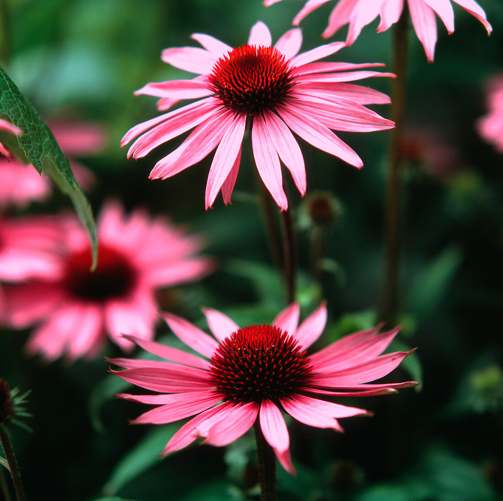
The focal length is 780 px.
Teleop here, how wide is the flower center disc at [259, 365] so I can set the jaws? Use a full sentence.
The span of the flower center disc at [259, 365] from edge to edge is 3.1 cm.
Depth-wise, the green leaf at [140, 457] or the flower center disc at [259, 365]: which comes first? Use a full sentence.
Checking the green leaf at [140, 457] against the flower center disc at [259, 365], the one with less depth is the flower center disc.
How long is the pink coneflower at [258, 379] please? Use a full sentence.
Taking its longest dimension, the pink coneflower at [258, 379] measures about 9.0 cm.
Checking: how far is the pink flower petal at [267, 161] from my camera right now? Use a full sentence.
The camera is separated from the pink flower petal at [267, 161] by 23.7 cm.
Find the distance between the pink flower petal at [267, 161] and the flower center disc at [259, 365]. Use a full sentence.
Taking depth into account, the pink flower petal at [267, 161] and the flower center disc at [259, 365] are 6.3 cm apart.
